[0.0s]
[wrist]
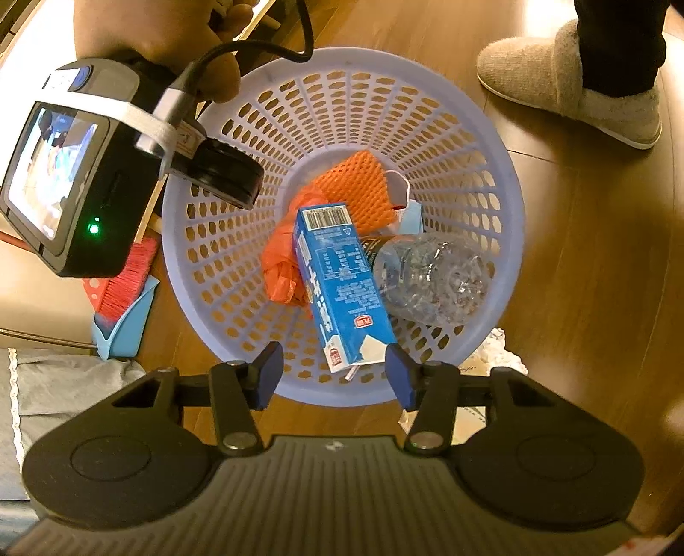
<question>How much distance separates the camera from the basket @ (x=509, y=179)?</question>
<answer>about 179 millimeters</answer>
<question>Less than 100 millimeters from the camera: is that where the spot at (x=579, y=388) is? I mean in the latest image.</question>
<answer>no</answer>
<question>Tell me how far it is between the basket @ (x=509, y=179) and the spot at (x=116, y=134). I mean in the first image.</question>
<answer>about 210 millimeters</answer>
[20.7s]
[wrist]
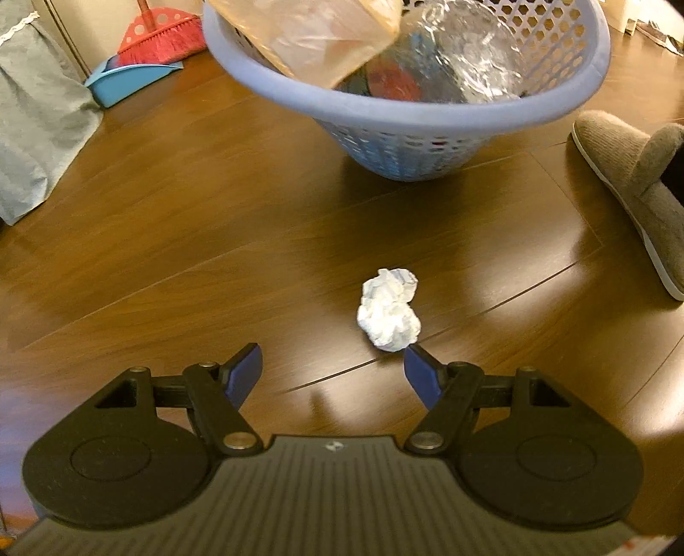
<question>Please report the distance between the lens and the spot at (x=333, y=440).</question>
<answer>about 63 millimeters</answer>
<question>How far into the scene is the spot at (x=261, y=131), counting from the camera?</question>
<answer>about 402 millimeters</answer>
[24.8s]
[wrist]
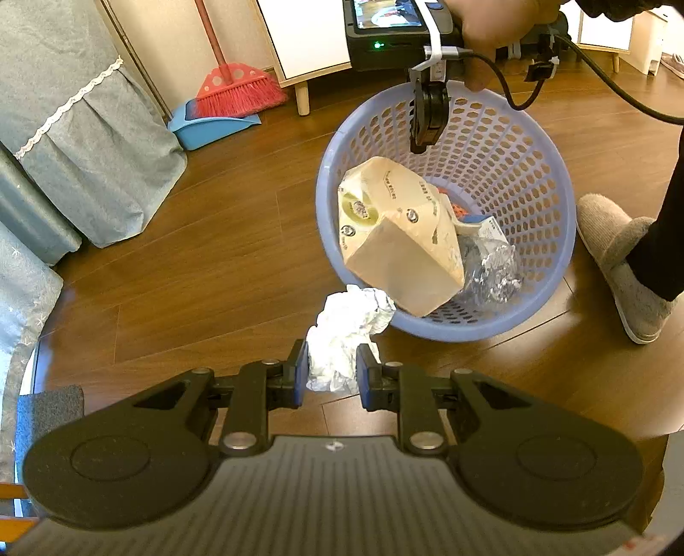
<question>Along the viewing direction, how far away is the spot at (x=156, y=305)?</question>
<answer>about 557 millimeters</answer>
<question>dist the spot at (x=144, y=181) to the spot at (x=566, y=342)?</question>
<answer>about 981 millimeters</answer>
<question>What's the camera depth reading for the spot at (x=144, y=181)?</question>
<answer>about 717 millimeters</answer>
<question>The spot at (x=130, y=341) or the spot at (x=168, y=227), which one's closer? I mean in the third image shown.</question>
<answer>the spot at (x=130, y=341)</answer>
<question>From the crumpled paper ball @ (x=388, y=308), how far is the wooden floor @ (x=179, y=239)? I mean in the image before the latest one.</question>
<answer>about 241 millimeters</answer>
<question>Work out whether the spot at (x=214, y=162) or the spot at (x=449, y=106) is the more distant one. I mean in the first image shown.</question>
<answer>the spot at (x=449, y=106)</answer>
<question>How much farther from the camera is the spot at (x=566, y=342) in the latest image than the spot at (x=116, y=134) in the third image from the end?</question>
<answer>296 millimeters</answer>
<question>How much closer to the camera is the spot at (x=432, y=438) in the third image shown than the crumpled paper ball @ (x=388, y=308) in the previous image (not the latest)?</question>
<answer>169 millimeters</answer>
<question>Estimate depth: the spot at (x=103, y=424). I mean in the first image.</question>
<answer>about 55 millimeters</answer>
